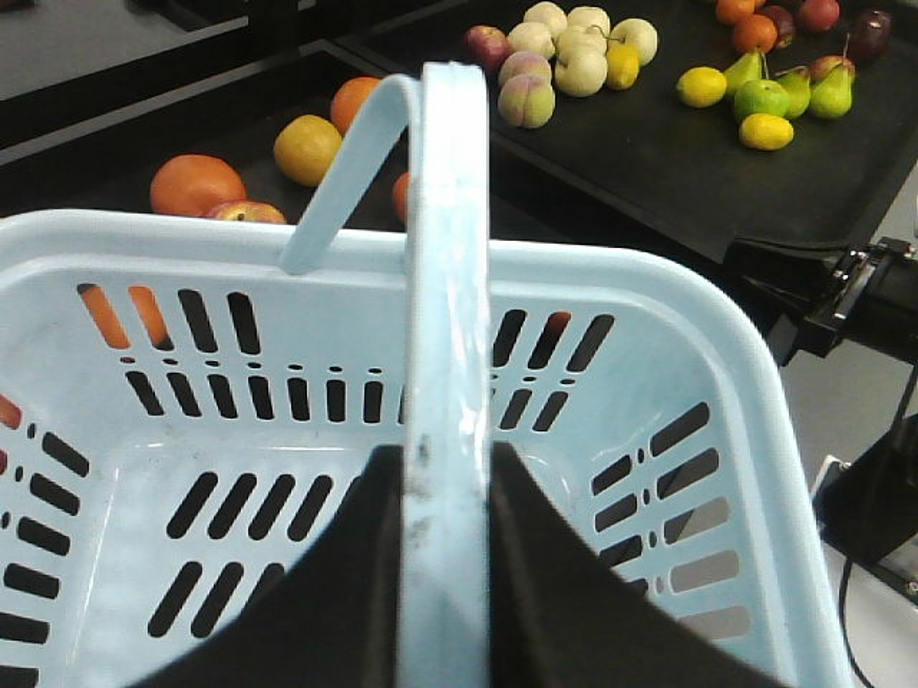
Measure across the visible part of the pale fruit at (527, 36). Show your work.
True span ≈ 7.0 cm
Edges: (510, 32), (552, 42)
Span in pixels = sqrt((552 - 510)^2 + (42 - 32)^2) = 43 px
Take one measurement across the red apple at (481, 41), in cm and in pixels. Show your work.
True span ≈ 7.7 cm
Edges: (468, 29), (504, 61)
Span in pixels = sqrt((504 - 468)^2 + (61 - 29)^2) = 48 px
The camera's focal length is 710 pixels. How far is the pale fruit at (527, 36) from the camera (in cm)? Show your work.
Distance = focal length * true span / span in pixels = 710 * 7.0 / 43 = 115.6 cm
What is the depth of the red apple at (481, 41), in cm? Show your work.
Distance = focal length * true span / span in pixels = 710 * 7.7 / 48 = 113.9 cm
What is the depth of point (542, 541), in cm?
8.7
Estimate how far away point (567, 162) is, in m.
1.002
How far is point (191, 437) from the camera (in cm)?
34.2
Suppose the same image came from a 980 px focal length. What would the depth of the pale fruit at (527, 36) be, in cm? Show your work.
Distance = focal length * true span / span in pixels = 980 * 7.0 / 43 = 159.5 cm
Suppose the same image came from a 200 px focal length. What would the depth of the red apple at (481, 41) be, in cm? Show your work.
Distance = focal length * true span / span in pixels = 200 * 7.7 / 48 = 32.1 cm
